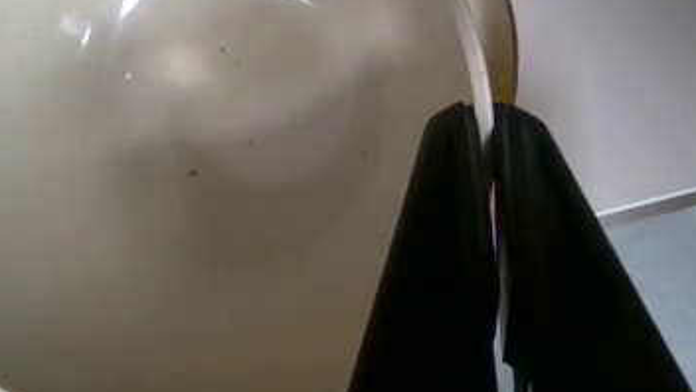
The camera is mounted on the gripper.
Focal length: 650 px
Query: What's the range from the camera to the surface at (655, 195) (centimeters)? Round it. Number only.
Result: 19
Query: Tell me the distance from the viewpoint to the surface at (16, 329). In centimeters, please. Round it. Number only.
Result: 18
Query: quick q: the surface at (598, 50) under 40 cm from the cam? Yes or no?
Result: Yes.
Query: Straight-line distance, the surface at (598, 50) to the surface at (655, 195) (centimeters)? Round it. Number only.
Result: 5
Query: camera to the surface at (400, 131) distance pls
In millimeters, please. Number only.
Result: 174
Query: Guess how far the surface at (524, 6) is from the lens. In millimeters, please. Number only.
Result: 198
